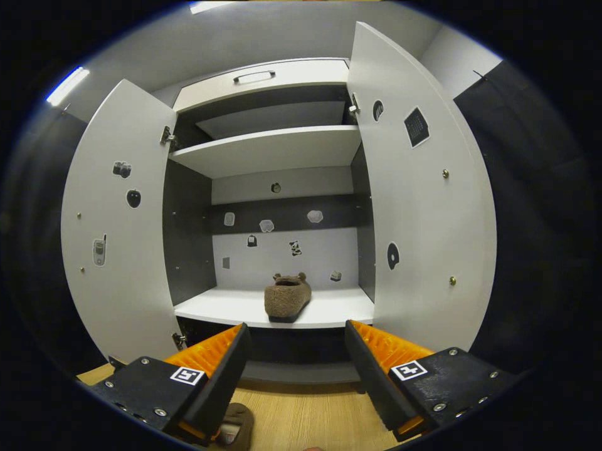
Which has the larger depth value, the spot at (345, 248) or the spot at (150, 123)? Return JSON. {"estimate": "spot at (345, 248)"}
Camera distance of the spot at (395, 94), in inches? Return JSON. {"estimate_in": 7.1}
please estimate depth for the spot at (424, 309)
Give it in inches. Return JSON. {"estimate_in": 6.7}
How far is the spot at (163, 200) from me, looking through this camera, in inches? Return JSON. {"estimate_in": 16.8}
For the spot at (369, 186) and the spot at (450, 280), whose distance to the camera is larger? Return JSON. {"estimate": "spot at (369, 186)"}
